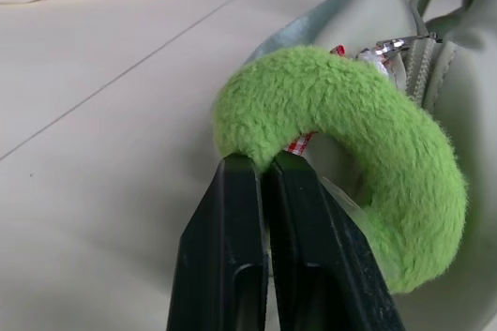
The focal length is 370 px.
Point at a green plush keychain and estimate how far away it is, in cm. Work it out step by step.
Location: (296, 91)
Endpoints: (245, 66), (459, 241)
Apparent size = √((459 − 245)² + (241 − 66)²) = 276 px
Real size ≈ 6.4 cm
Depth = focal length × real size / apparent size = 370 × 6.4 / 276 = 8.6 cm
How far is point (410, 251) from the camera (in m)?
0.083
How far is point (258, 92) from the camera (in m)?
0.093
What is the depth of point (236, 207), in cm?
6.9
